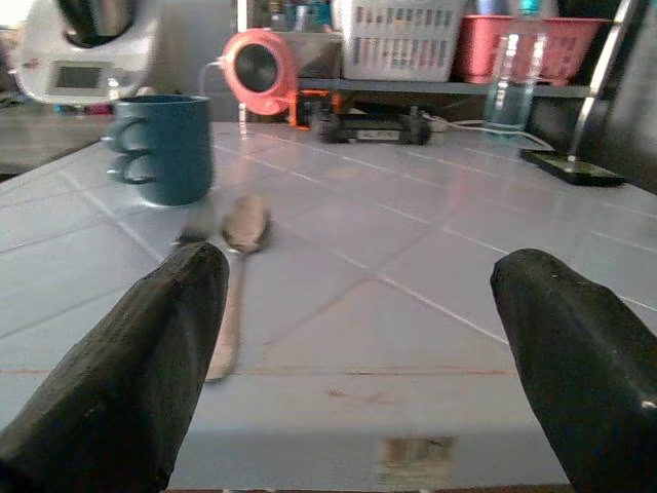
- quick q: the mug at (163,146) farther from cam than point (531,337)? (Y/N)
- Y
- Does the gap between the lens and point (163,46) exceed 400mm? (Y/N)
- Y
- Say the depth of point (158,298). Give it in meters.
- It's roughly 0.072m from the lens.
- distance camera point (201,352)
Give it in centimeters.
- The depth is 8.5cm.
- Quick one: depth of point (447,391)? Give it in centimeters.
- Roughly 19.6cm.
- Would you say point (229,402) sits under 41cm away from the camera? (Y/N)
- Y
